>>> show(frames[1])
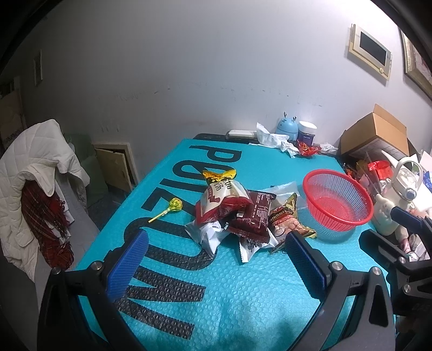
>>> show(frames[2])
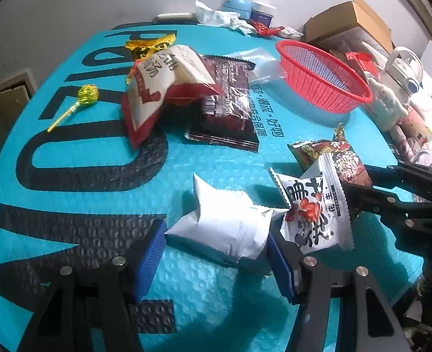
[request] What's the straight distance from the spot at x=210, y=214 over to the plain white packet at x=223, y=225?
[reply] 0.9 centimetres
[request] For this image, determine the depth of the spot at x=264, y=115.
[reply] 21.0 centimetres
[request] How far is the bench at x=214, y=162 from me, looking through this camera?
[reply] 16.2 centimetres
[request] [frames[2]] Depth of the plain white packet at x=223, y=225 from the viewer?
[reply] 10.2 centimetres
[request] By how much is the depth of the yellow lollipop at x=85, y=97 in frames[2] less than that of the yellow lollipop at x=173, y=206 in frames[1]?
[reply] 14.6 centimetres
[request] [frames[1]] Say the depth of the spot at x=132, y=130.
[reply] 78.2 centimetres
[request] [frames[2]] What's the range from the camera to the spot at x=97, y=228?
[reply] 11.5 centimetres
